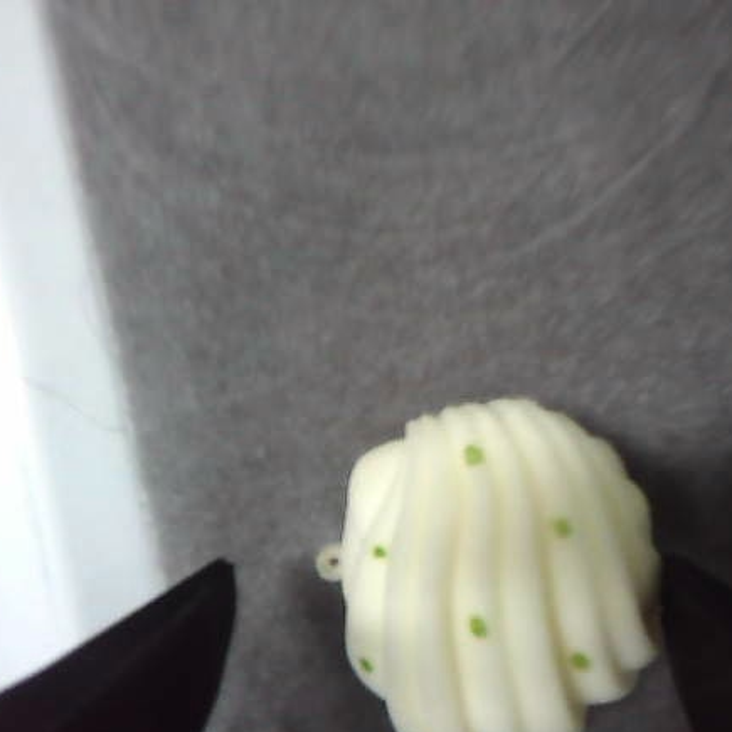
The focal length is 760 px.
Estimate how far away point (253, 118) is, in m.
0.144
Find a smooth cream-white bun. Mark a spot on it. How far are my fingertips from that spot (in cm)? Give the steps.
Where the fingertips would meet: at (451, 583), depth: about 12.3 cm
Smooth cream-white bun: at (493, 562), depth: about 11.2 cm
Forward = object depth - fingertip depth = 11.2 - 12.3 = -1.1 cm
Right of the fingertips: about 0.6 cm
Down from the fingertips: about -0.6 cm
Straight-line distance = sqrt(forward^2 + right^2 + down^2) = sqrt((-1.1)^2 + 0.6^2 + (-0.6)^2) = 1.4 cm
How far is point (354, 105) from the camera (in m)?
0.144
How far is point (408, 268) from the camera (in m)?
0.143
